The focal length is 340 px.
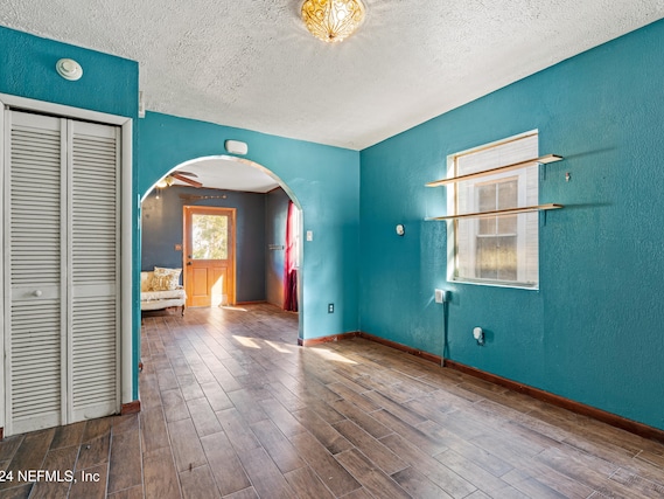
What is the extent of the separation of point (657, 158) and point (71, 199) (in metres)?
3.80

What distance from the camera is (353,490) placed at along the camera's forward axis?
166cm

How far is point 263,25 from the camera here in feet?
7.07

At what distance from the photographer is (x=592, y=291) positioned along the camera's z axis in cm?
235

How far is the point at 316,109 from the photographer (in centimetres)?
340

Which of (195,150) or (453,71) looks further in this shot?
(195,150)

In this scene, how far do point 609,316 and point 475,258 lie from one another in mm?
1235

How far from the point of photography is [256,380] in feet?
10.3

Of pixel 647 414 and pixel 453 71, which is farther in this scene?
pixel 453 71

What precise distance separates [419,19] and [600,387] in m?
2.68

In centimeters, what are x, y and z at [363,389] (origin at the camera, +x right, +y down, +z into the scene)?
(27, 118, 290)

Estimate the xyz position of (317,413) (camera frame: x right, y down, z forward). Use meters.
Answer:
(-0.10, 1.17, 2.48)

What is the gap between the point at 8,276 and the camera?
2.25 metres

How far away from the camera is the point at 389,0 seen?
6.28 ft

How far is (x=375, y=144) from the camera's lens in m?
4.51

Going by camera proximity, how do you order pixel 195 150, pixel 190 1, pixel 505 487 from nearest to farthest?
pixel 505 487, pixel 190 1, pixel 195 150

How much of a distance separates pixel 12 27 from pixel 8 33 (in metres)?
0.04

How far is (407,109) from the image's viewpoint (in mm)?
3410

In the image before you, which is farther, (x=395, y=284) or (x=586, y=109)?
(x=395, y=284)

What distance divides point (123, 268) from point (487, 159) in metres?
3.23

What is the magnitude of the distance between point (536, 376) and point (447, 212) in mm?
1665

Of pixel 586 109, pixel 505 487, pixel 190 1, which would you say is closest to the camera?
pixel 505 487

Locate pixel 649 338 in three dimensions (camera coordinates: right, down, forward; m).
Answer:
(1.98, 0.55, 2.07)
